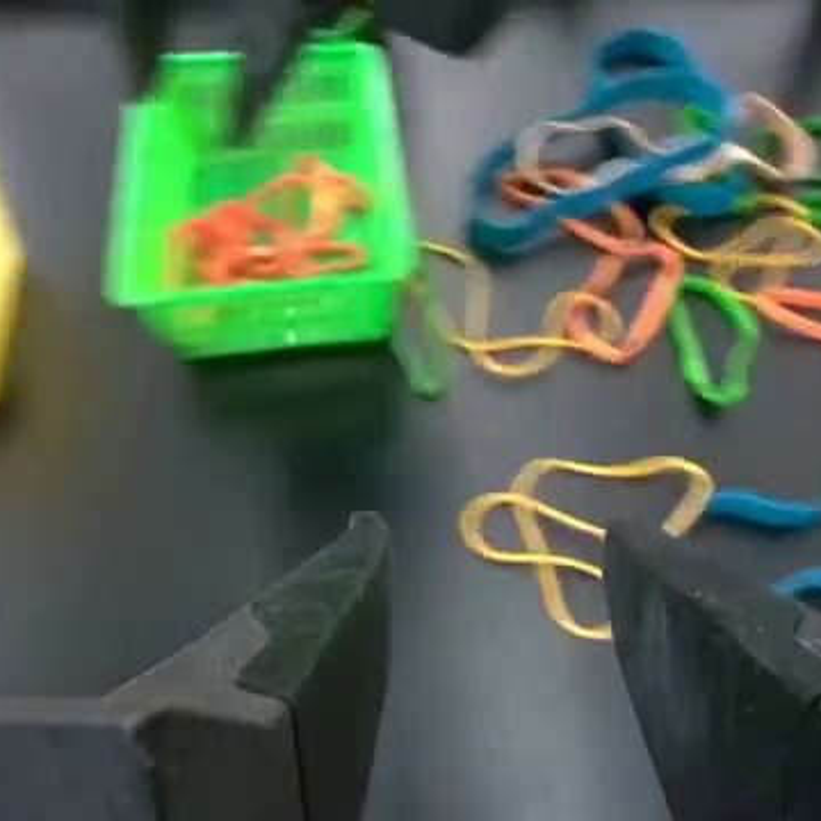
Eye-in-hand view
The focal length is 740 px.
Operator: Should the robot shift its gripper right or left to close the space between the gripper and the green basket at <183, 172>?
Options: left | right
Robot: left
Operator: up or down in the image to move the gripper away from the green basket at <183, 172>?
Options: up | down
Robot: down
